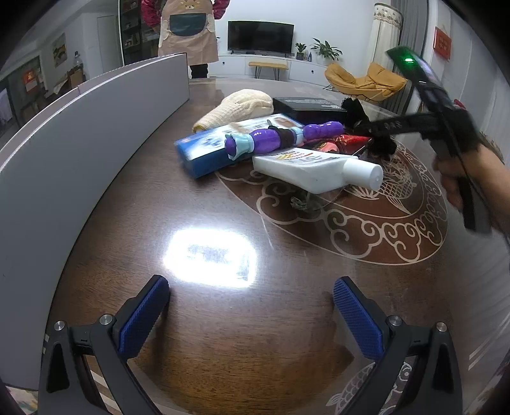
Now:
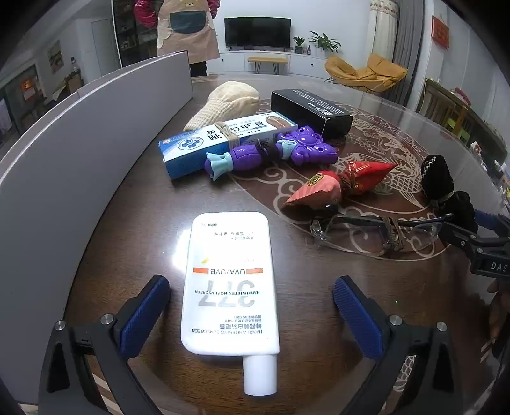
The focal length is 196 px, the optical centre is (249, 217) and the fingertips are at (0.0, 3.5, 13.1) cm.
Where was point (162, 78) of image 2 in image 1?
[161, 78]
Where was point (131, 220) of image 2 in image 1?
[120, 213]
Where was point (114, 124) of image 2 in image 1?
[112, 121]
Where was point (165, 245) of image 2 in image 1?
[151, 239]
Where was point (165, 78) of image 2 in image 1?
[164, 78]
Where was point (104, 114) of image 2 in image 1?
[103, 111]
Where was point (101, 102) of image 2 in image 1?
[102, 99]
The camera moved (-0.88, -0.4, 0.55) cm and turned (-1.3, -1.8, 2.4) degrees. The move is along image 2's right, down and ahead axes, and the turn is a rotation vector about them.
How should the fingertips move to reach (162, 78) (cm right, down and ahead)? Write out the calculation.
Same point in image 1: (161, 78)
Lens distortion: too large to triangulate
Depth ≈ 19.8 cm
Right of the camera ≈ -12.0 cm
Down from the camera ≈ -19.1 cm
Offset = (right, down, depth) - fingertips = (-12.0, -19.1, 19.8) - (0.0, 3.5, 13.1) = (-12.0, -22.6, 6.7) cm
Between the fingers? no
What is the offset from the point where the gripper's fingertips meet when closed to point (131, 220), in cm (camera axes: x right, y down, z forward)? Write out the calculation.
Same point in image 1: (120, 213)
Lens distortion: too large to triangulate
Depth ≈ 14.4 cm
Right of the camera ≈ -10.0 cm
Down from the camera ≈ 0.2 cm
Offset = (right, down, depth) - fingertips = (-10.0, 0.2, 14.4) - (0.0, 3.5, 13.1) = (-10.0, -3.3, 1.3) cm
Between the fingers? no
